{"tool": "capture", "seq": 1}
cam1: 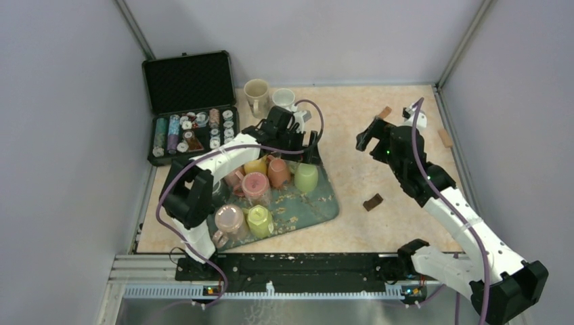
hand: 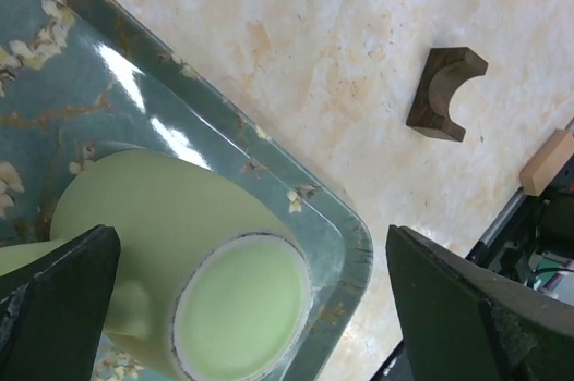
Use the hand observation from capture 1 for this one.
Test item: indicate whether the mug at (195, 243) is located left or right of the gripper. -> left
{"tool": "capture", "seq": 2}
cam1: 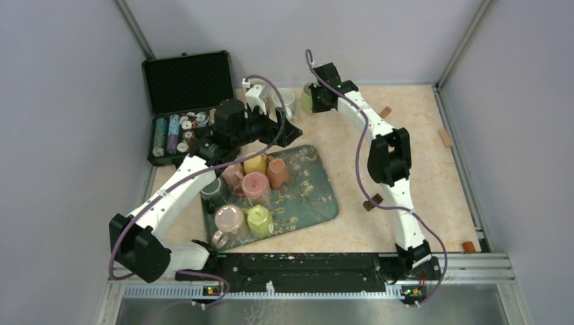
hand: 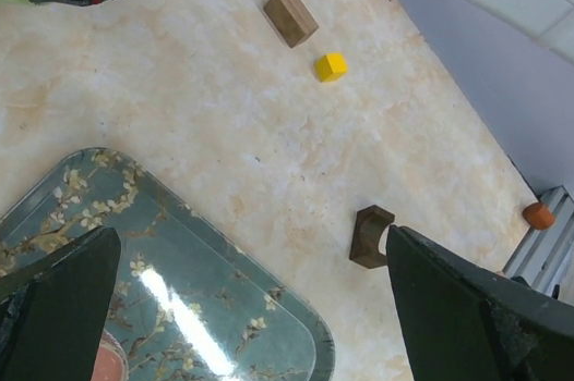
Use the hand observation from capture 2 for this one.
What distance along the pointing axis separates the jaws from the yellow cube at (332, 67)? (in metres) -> 0.378
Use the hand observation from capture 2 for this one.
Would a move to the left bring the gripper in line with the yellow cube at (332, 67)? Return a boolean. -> false
